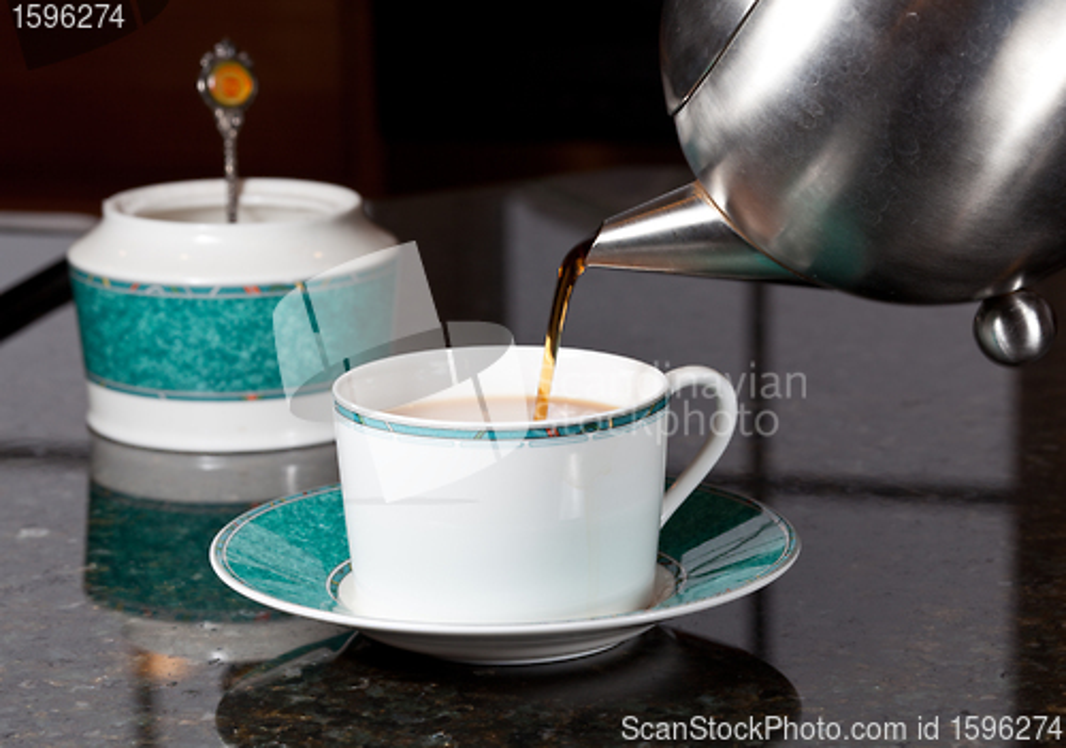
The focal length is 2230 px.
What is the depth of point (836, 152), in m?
0.53
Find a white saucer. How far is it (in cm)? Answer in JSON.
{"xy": [685, 576], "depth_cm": 60.2}
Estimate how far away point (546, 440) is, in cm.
55.1
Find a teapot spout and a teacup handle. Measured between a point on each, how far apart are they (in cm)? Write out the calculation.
Teapot spout: at (683, 241), depth ≈ 58.5 cm
Teacup handle: at (713, 440), depth ≈ 61.2 cm
Difference across the image ≈ 5.4 cm
Depth difference = 61.2 − 58.5 = 2.7 cm
Distance = √(difference across the image² + depth difference²) = √(5.4² + 2.7²) = 6.0 cm
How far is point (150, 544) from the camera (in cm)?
67.3
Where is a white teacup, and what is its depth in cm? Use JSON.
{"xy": [512, 484], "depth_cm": 55.1}
